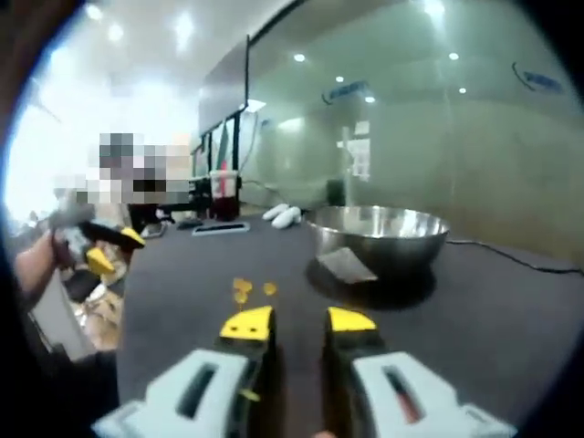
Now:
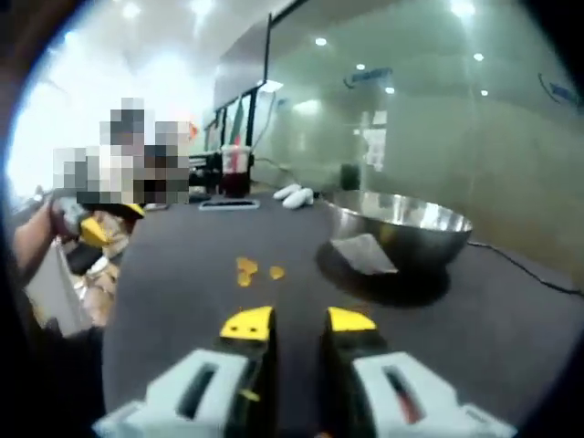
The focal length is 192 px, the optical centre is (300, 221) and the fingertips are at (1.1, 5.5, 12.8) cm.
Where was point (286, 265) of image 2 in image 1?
[278, 282]
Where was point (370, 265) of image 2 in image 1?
[352, 275]
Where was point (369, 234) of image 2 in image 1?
[347, 248]
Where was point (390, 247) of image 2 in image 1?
[371, 257]
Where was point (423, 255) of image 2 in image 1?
[401, 261]
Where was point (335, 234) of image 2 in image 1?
[319, 251]
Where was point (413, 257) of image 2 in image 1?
[390, 264]
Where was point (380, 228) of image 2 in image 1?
[361, 241]
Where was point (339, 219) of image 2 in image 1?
[321, 237]
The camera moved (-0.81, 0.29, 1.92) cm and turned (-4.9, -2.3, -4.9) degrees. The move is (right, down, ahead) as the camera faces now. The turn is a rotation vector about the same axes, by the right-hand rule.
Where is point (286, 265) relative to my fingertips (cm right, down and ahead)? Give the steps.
Same point in image 1: (278, 282)
Lens distortion: small
Without the rotation = (278, 282) rotated by (4.9, 2.3, 4.9) degrees = (282, 262)
Shift in x = 282 - 286 = -4 px, too small to triangulate
Depth by eye ≈ 23.8 cm
Right of the camera ≈ -1.7 cm
Down from the camera ≈ 5.7 cm
Offset = (right, down, depth) - fingertips = (-1.7, 5.7, 23.8) - (1.1, 5.5, 12.8) = (-2.8, 0.2, 11.0) cm
Is that point where the fingertips would close? no
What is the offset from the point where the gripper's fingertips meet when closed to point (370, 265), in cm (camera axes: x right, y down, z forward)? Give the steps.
Same point in image 1: (352, 275)
Lens distortion: too large to triangulate
Depth by eye ≈ 17.4 cm
Right of the camera ≈ 6.9 cm
Down from the camera ≈ 4.4 cm
Offset = (right, down, depth) - fingertips = (6.9, 4.4, 17.4) - (1.1, 5.5, 12.8) = (5.8, -1.1, 4.6) cm
Is that point where the fingertips would close? no
